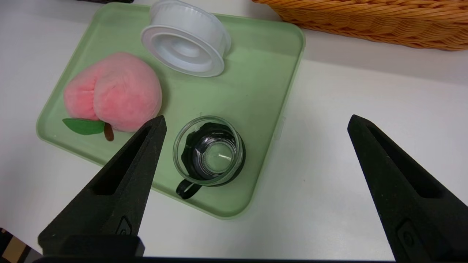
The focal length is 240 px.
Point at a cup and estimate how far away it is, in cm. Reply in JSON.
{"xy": [208, 152], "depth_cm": 30.3}
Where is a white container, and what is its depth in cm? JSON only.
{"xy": [185, 38], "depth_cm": 25.9}
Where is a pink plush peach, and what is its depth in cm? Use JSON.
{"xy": [112, 94], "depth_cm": 26.8}
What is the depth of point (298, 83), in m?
0.31
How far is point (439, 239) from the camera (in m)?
0.06
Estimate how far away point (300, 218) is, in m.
0.26
